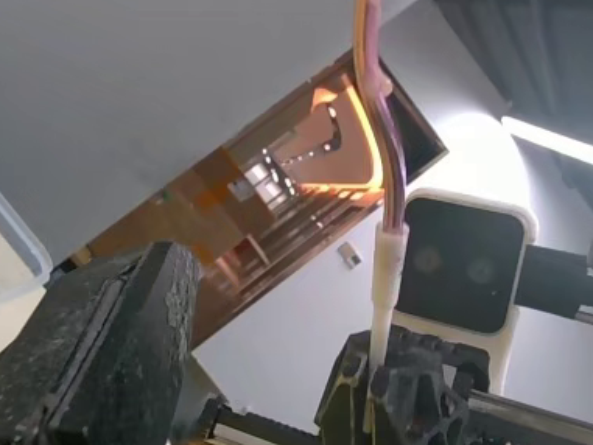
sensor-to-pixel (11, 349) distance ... 0.070 m
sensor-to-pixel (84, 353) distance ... 0.067 m
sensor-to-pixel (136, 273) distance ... 0.082 m
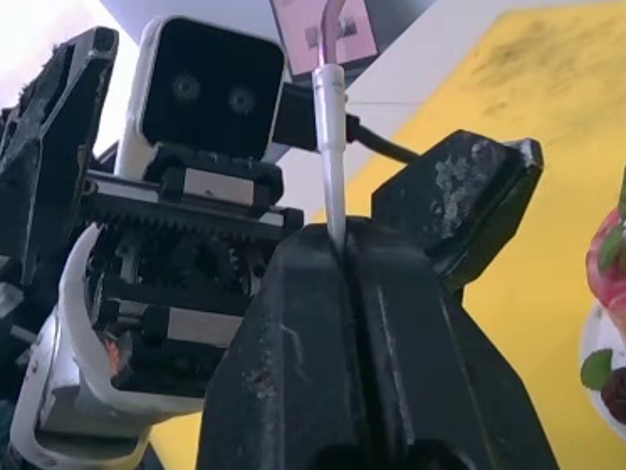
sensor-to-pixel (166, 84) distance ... 0.191 m
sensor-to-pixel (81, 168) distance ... 0.136 m
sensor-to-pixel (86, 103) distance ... 0.126 m
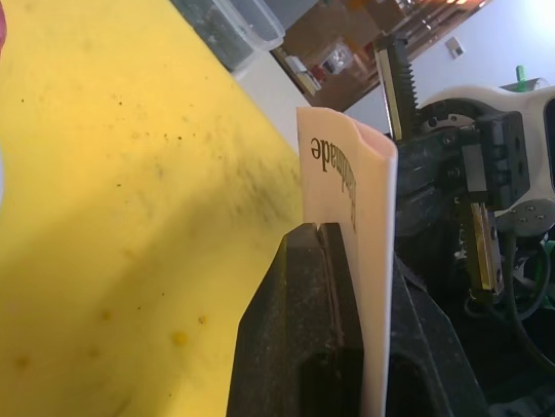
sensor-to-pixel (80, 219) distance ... 0.172 m
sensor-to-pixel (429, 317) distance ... 0.067 m
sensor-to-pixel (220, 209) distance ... 0.253 m
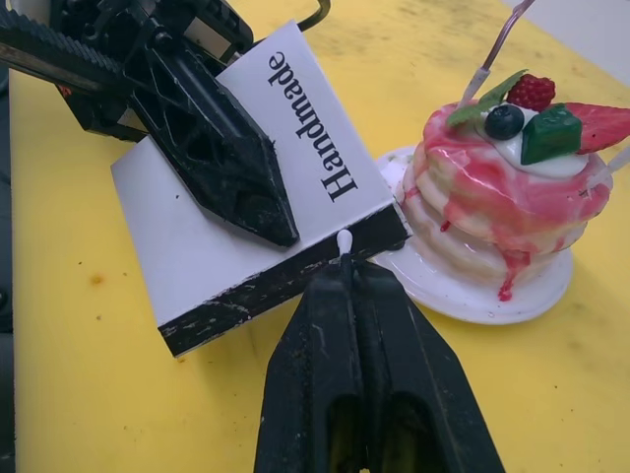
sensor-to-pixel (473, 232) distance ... 0.161 m
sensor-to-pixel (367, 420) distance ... 0.062 m
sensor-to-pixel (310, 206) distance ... 0.105 m
